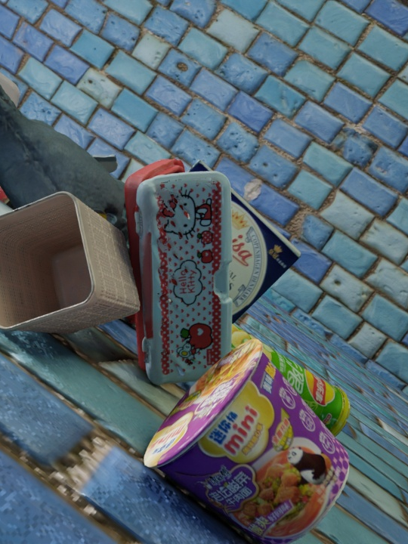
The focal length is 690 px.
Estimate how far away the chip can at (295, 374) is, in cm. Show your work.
Opposite edges: (232, 325), (346, 422)
Physical size across the view ≈ 17.5 cm
Size in the image = √((346 - 232)² + (422 - 325)²) = 150 px
Distance from the camera = focal length · physical size / size in the image = 690 · 17.5 / 150 = 80.5 cm
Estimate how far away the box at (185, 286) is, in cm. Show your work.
Opposite edges: (176, 159), (182, 382)
Physical size across the view ≈ 19.9 cm
Size in the image = √((182 - 176)² + (382 - 159)²) = 223 px
Distance from the camera = focal length · physical size / size in the image = 690 · 19.9 / 223 = 61.6 cm
